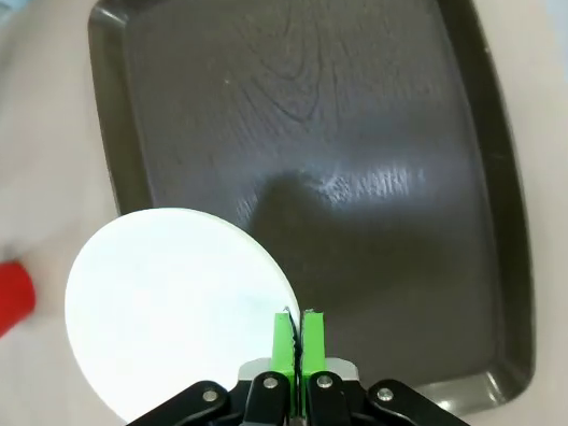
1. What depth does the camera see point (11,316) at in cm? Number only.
31.8
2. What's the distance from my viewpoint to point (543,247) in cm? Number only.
24.1
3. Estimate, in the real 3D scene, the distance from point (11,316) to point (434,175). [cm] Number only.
40.6
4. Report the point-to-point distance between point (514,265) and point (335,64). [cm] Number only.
19.2
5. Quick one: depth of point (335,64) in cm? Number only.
25.9
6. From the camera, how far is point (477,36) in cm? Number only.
22.1
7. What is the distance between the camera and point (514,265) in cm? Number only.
24.4
